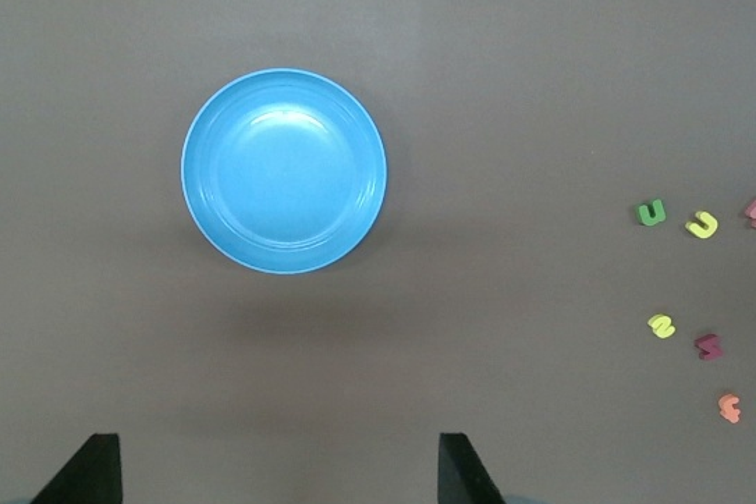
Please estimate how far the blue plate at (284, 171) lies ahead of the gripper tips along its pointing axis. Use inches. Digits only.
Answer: 15.2
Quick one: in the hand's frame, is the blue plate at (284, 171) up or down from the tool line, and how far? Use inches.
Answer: up 3.8
